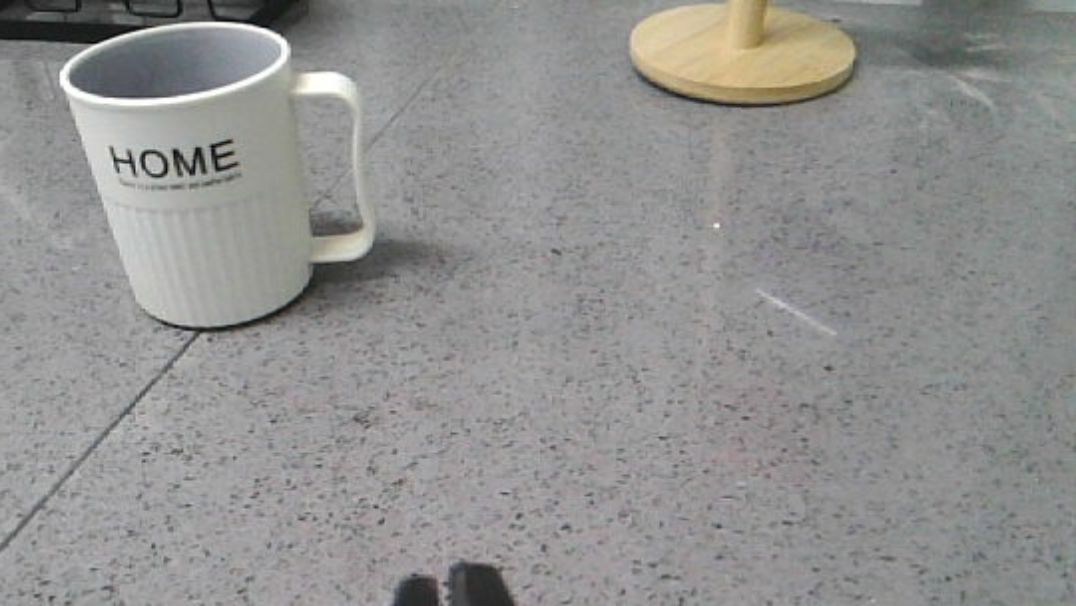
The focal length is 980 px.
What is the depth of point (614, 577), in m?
0.285
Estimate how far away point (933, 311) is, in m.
0.379
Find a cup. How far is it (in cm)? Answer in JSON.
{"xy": [184, 110], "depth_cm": 33.0}
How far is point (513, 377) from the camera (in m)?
0.360
